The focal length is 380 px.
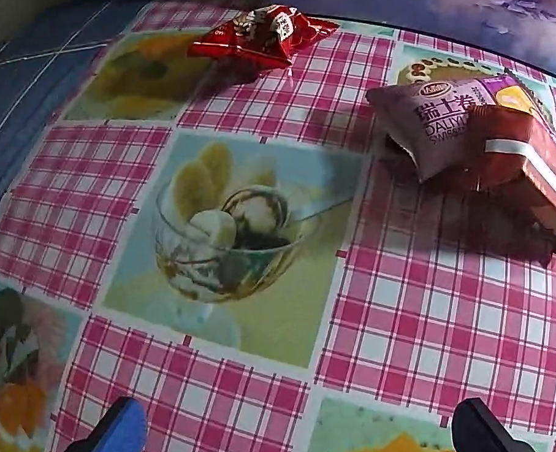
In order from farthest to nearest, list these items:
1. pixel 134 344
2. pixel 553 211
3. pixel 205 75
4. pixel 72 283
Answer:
pixel 205 75, pixel 72 283, pixel 134 344, pixel 553 211

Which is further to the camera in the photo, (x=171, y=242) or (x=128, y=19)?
(x=128, y=19)

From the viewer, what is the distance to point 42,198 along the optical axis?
0.23 metres

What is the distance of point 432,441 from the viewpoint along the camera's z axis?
0.13m

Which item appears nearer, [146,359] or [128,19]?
[146,359]

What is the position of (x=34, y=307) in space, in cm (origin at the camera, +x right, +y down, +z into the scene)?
(-14.9, 4.2, 19.0)

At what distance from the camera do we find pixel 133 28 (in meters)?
0.32

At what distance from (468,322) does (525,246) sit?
0.06m

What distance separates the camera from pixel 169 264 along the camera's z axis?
18.9cm

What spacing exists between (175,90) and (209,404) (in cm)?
21.1

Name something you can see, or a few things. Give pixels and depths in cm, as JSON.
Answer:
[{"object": "red candy bag", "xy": [262, 35], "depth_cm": 21.4}, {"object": "purple swiss-roll pack", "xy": [440, 116], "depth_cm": 17.1}, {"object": "dark red packet", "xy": [531, 173], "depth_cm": 13.6}]

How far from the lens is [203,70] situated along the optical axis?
10.32 inches

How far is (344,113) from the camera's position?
22.2 cm

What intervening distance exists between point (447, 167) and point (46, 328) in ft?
0.77

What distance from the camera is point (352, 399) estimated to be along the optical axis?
146 millimetres

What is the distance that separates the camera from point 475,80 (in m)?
0.18

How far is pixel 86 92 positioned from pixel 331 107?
0.21 meters

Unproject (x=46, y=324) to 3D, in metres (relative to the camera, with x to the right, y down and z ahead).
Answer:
(-0.136, 0.051, 0.184)
